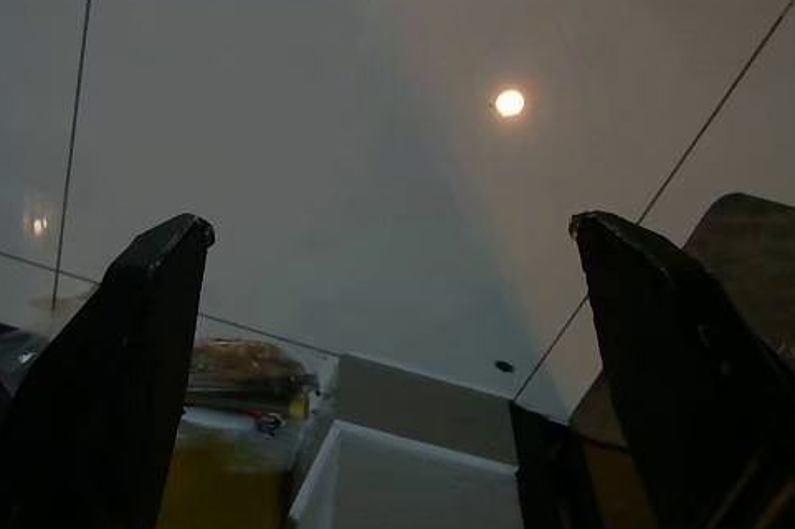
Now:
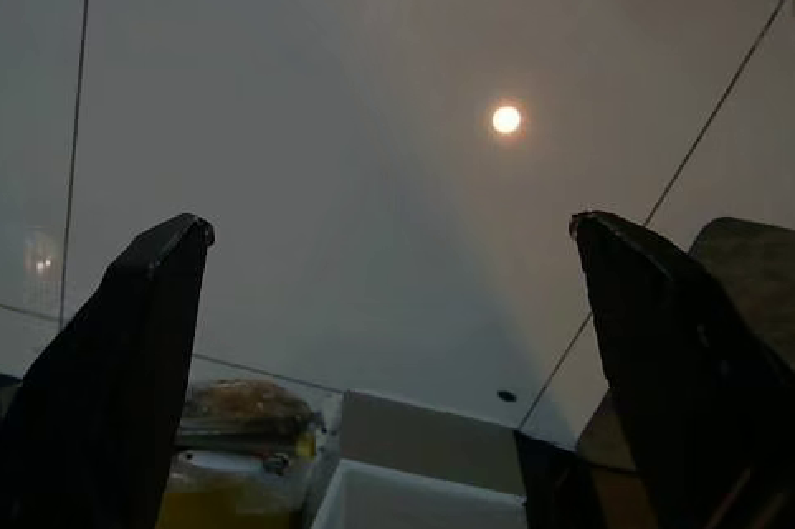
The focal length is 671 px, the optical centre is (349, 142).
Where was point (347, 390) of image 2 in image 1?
[344, 354]
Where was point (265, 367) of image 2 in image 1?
[262, 327]
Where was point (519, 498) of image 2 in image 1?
[512, 467]
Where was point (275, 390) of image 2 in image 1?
[270, 351]
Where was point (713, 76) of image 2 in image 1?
[736, 47]
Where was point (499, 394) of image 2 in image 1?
[497, 364]
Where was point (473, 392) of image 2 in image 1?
[470, 362]
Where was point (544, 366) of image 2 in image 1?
[543, 338]
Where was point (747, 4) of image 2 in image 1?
out of view
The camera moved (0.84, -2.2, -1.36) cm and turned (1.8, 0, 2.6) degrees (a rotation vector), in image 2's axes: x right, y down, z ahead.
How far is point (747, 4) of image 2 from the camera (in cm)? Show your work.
Same point in image 1: out of view, so can't triangulate
Depth: about 58.0 cm
